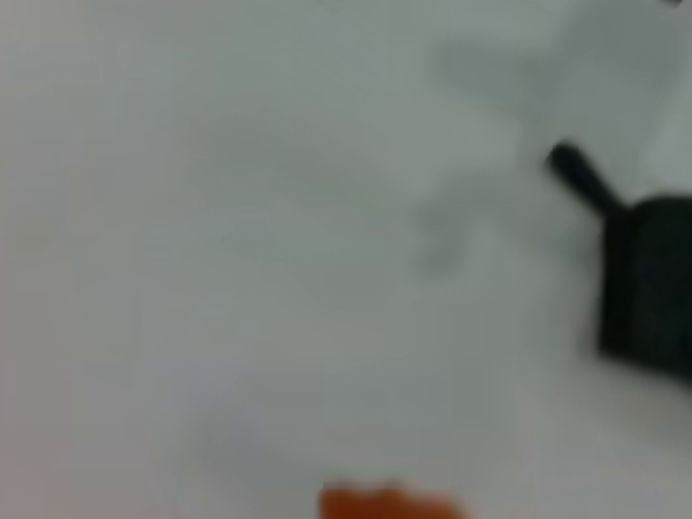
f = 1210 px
What's the additional depth of the surface at x=563, y=136 compared with the surface at x=689, y=512?
Options: 31.2 cm | 14.3 cm
-> 14.3 cm
Which is nearest the camera out of the surface at x=334, y=148 and the surface at x=463, y=424?
Options: the surface at x=334, y=148 | the surface at x=463, y=424
-> the surface at x=463, y=424
How far from the camera would you say the surface at x=661, y=462 is?
Options: 43.0 cm | 72.1 cm
-> 43.0 cm
I want to know how far the surface at x=463, y=424 is from the surface at x=689, y=512.
Options: 17.2 cm | 8.1 cm | 3.8 cm | 36.6 cm
-> 8.1 cm
Would you say the surface at x=355, y=192 lies more than 20 cm from where the camera is?
Options: No | Yes
-> Yes
